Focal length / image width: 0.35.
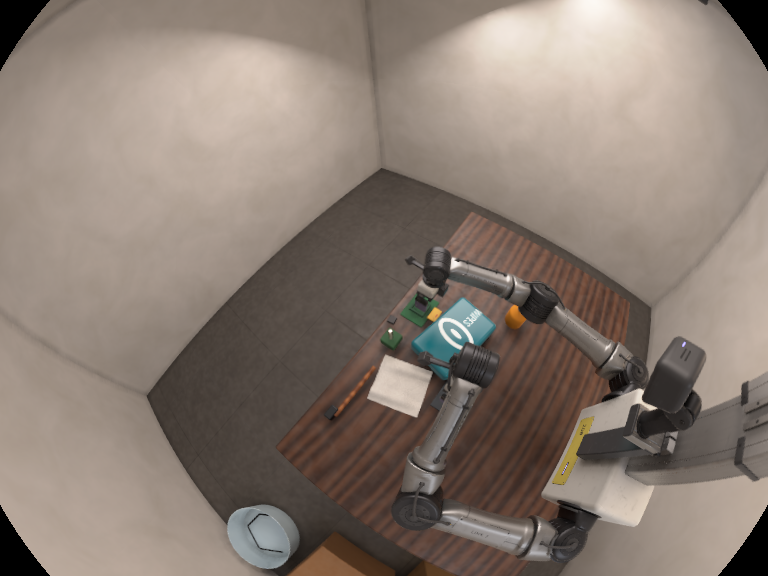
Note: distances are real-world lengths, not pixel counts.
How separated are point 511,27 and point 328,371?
263.9cm

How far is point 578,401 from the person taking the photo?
29.64 inches

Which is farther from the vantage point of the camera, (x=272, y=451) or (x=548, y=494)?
(x=272, y=451)

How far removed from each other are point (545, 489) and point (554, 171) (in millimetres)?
2063

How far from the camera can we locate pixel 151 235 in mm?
1203

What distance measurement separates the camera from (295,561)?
3.081 ft

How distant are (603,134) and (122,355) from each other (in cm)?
377.9

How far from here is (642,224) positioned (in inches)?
52.14

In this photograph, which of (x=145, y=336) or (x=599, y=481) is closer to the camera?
(x=599, y=481)

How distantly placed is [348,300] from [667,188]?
2.563 meters

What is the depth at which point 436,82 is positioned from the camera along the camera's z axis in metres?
1.686

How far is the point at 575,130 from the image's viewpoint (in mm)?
1287

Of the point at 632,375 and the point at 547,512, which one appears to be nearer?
the point at 632,375

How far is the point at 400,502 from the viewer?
398 millimetres

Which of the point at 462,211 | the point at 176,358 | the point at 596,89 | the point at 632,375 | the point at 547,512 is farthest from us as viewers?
the point at 462,211

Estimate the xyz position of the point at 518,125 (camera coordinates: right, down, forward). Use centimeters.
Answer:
(101.5, -122.6, 156.7)

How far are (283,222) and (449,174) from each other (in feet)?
5.299

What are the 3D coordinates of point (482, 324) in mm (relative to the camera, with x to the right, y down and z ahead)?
(354, 131, 905)

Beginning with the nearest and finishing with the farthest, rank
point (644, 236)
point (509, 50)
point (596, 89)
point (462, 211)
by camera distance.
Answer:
point (596, 89) < point (509, 50) < point (644, 236) < point (462, 211)

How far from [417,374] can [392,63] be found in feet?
7.914

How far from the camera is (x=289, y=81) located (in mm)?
1413

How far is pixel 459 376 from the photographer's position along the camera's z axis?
1.463ft

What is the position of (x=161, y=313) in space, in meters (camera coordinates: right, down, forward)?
(-1.651, 0.189, 1.483)
